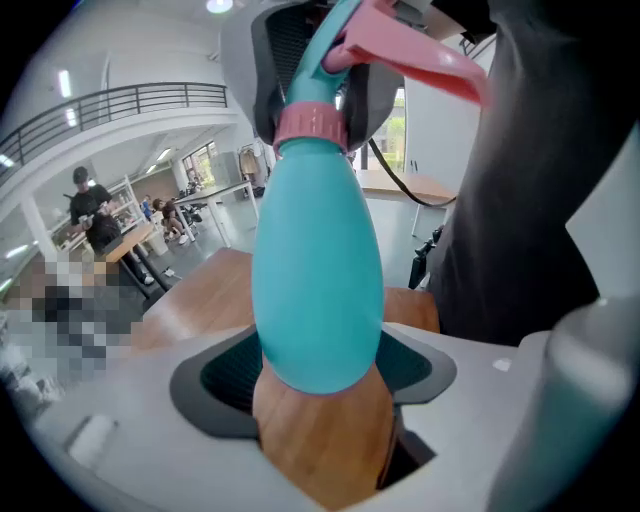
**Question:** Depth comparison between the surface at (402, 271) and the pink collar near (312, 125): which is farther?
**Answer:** Checking the surface at (402, 271) against the pink collar near (312, 125), the farther from the camera turns out to be the surface at (402, 271).

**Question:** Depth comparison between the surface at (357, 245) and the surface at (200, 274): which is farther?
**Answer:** Checking the surface at (357, 245) against the surface at (200, 274), the farther from the camera turns out to be the surface at (200, 274).

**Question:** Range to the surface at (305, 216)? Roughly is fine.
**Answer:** The camera's distance to the surface at (305, 216) comes out to 7 cm.

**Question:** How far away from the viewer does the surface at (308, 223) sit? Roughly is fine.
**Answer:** The z-distance from the camera to the surface at (308, 223) is 7 cm.

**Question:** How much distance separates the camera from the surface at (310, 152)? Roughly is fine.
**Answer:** The camera sees the surface at (310, 152) at a depth of 7 cm.

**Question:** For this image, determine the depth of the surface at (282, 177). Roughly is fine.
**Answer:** The camera is separated from the surface at (282, 177) by 8 cm.

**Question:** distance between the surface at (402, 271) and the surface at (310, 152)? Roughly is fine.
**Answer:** The segment joining the surface at (402, 271) and the surface at (310, 152) has a length of 153 cm.

